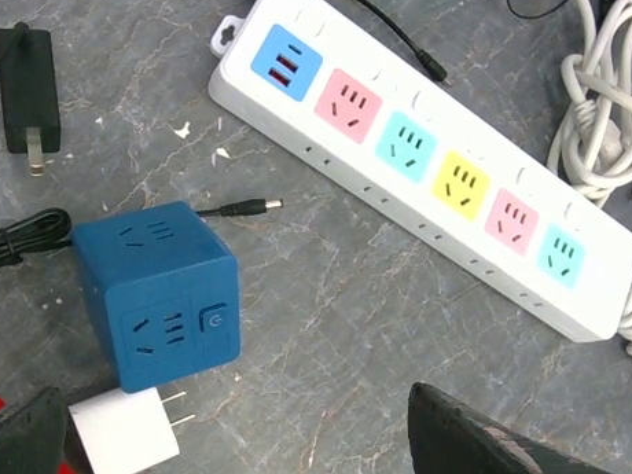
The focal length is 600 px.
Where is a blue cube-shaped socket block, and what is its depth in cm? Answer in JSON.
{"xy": [160, 294], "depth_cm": 24.5}
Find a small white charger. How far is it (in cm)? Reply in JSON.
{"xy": [124, 434], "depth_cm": 28.2}
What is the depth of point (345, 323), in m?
0.354
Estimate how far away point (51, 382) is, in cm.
30.0
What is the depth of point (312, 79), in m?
0.329
